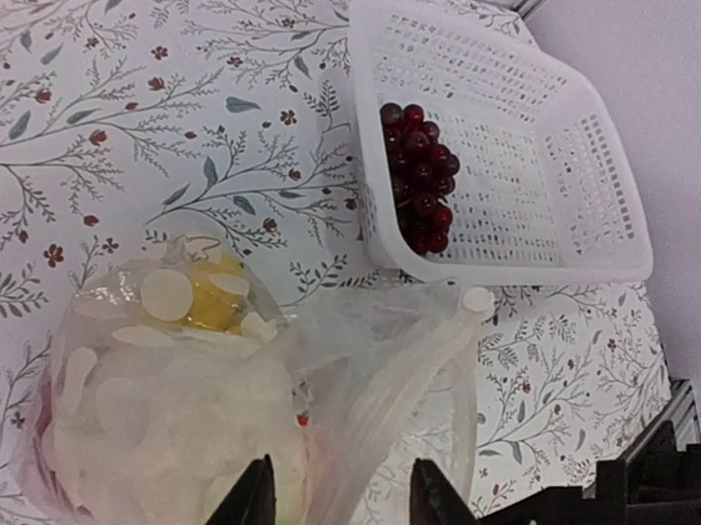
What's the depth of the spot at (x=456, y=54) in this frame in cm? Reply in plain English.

From the lens, the spot at (x=456, y=54) is about 38.2 cm away.

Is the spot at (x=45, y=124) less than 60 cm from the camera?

yep

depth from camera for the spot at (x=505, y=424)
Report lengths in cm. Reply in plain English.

The spot at (x=505, y=424) lies at roughly 37.7 cm from the camera.

